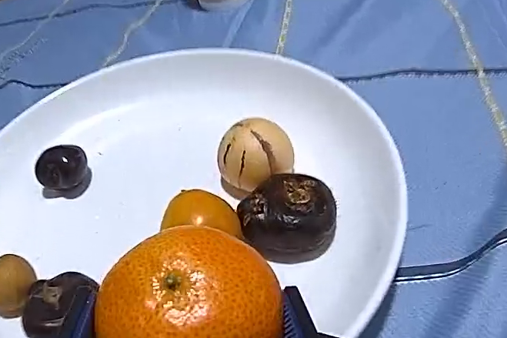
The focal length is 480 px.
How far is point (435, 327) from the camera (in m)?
0.178
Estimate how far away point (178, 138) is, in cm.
30.1
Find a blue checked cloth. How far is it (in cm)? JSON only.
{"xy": [462, 41], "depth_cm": 31.9}
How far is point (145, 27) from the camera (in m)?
0.464
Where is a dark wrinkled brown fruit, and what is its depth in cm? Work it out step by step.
Pixel: (287, 219)
Endpoints: (238, 216), (335, 216)
Size in the image = 335 - 238 = 97 px
True size ≈ 4.5 cm
Distance from the camera = focal length · true size / size in the image = 480 · 4.5 / 97 = 22.3 cm
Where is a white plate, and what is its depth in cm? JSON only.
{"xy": [150, 122], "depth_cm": 31.6}
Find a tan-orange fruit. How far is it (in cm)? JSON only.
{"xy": [188, 309], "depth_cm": 9.8}
